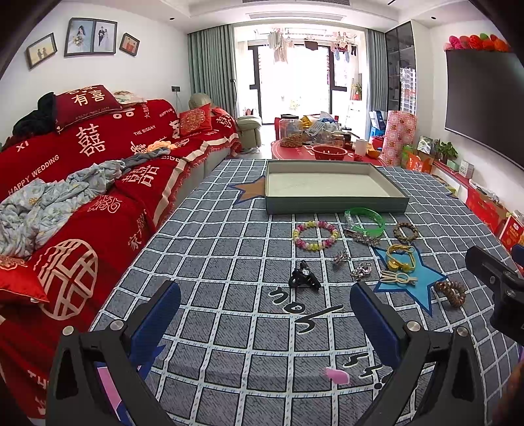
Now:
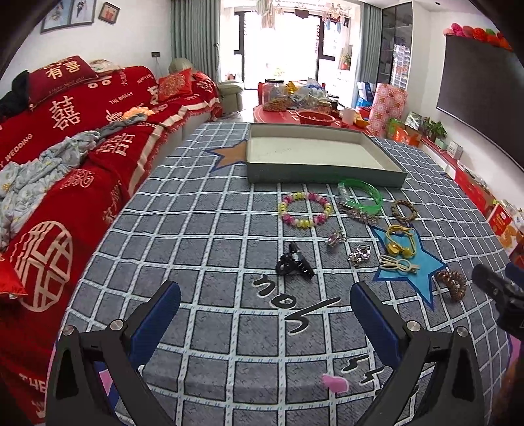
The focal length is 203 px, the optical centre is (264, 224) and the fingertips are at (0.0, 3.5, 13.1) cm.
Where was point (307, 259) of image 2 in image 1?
[315, 275]
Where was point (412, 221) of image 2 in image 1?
[413, 240]
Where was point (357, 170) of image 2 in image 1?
[363, 199]
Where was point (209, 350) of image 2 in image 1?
[230, 345]
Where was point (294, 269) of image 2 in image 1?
[304, 282]
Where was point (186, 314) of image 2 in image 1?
[212, 317]
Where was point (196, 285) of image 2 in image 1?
[222, 295]
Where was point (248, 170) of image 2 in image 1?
[266, 203]
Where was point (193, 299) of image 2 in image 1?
[218, 305]
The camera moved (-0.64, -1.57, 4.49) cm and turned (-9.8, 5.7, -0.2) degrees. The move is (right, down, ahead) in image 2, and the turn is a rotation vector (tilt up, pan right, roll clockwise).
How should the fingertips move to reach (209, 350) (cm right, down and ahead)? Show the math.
Match in image 1: (230, 345)
Lens distortion: significant, but it mostly cancels in the depth
With the camera's turn undone = (230, 345) rotated by (9.8, -5.7, 0.2) degrees = (212, 304)
Shift in y = 304 - 350 = -46 px
Pixels from centre = 304 - 224 = 80 px
Depth = (focal length · move down - pixels from centre · move ahead) / shift = (203 · (-1.57) - 80 · 4.49) / (-46) = (-318.71 - 359.2) / (-46) = -677.91 / (-46) = 14.7 cm
Right of the camera ≈ -4.8 cm
Down from the camera ≈ 11.0 cm
From the fingertips = (right, down, depth) - fingertips = (-4.8, 11.0, 14.7) - (0.0, 3.5, 13.1) = (-4.8, 7.5, 1.6) cm
Between the fingers? no
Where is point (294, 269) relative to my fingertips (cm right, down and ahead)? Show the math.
Match in image 1: (304, 282)
Lens distortion: too large to triangulate
Estimated depth ≈ 19.0 cm
Right of the camera = (x - centre x) · depth / focal length = (294 - 264) · 19.0 / 203 = 2.8 cm
Down from the camera = (y - centre y) · depth / focal length = (269 - 224) · 19.0 / 203 = 4.2 cm
From the fingertips = (right, down, depth) - fingertips = (2.8, 4.2, 19.0) - (0.0, 3.5, 13.1) = (2.8, 0.7, 5.9) cm
Between the fingers? no
